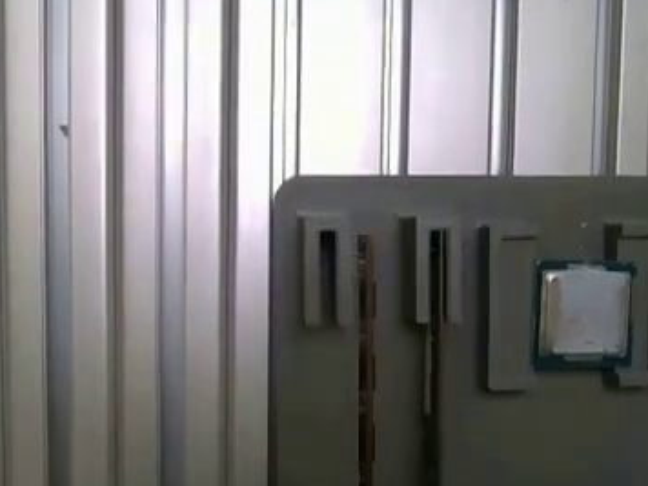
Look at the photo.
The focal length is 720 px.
What's the square silver processor chip at pixel (585,323)'s width, in centimeters? Number only.

3.1

